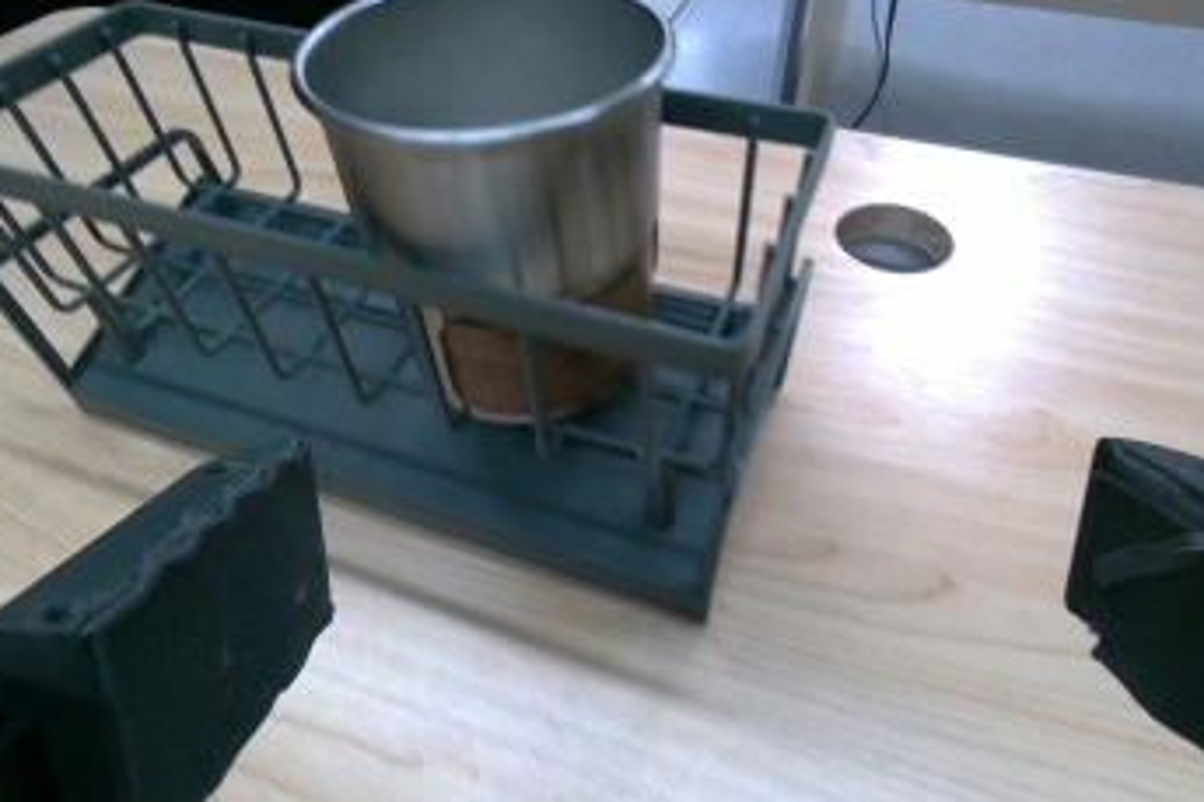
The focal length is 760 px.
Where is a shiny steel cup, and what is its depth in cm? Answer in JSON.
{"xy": [481, 92], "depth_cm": 19.4}
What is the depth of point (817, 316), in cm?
29.3
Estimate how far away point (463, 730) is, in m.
0.19
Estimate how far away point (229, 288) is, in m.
0.19
